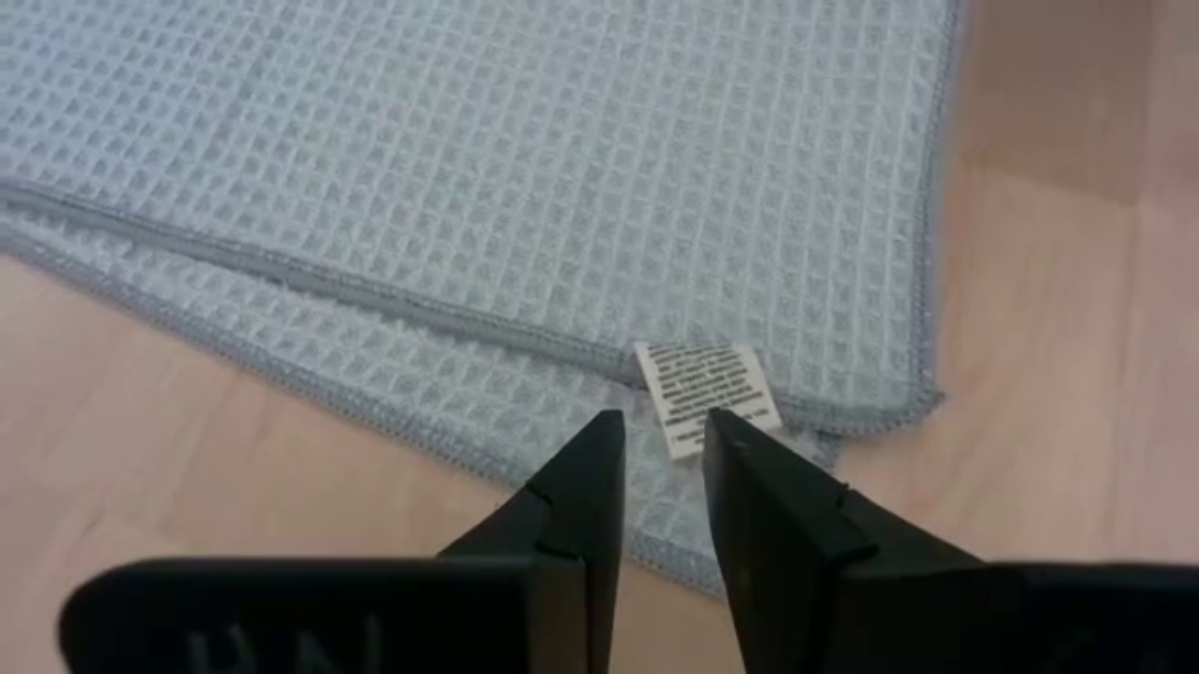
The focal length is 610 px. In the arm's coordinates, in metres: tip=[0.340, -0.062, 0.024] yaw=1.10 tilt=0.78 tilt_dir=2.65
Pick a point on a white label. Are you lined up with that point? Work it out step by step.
White label: at (707, 392)
Spot straight below the gripper: (645, 489)
Error right in the image: about 0.015 m
Error up in the image: about 0.022 m
Image right, in the arm's axes = (cos(yaw), sin(yaw)) = (cos(1.10), sin(1.10)) = (0.454, 0.891)
Image up, in the arm's axes = (-sin(yaw), cos(yaw)) = (-0.891, 0.454)
Move = error right * image right + error up * image up = 0.015 * (0.454, 0.891) + 0.022 * (-0.891, 0.454) = (-0.013, 0.023) m
New position = tip + move = (0.340, -0.062) + (-0.013, 0.023) = (0.327, -0.039) m
Distance to move = sqrt((-0.013)^2 + 0.023^2) = 0.026 m
Lined up (within 0.02 m)? 0.026 >= 0.02, so no
